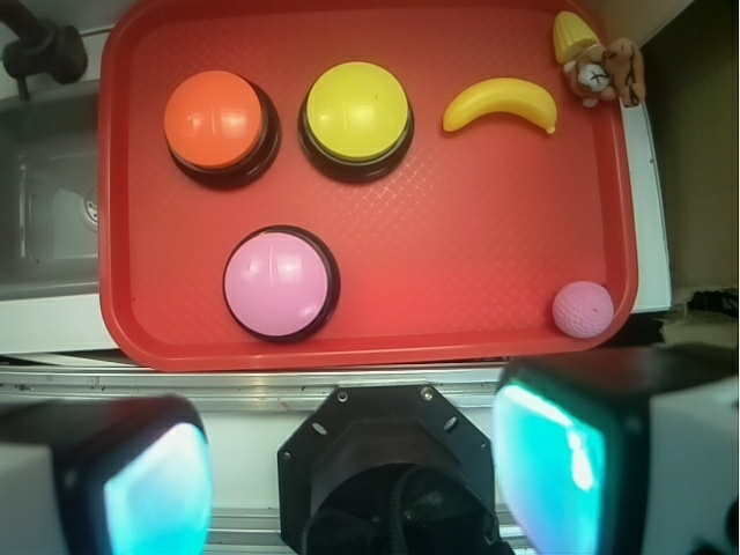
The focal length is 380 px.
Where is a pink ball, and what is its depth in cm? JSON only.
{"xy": [581, 308], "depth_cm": 26.6}
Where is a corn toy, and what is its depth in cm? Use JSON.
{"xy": [569, 35], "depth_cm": 27.9}
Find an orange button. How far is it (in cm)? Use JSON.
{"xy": [217, 126], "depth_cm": 26.4}
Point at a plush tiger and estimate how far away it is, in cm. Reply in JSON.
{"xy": [611, 68], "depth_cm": 26.1}
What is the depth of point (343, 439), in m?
0.258
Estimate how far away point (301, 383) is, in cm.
28.8
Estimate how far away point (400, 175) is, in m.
0.297
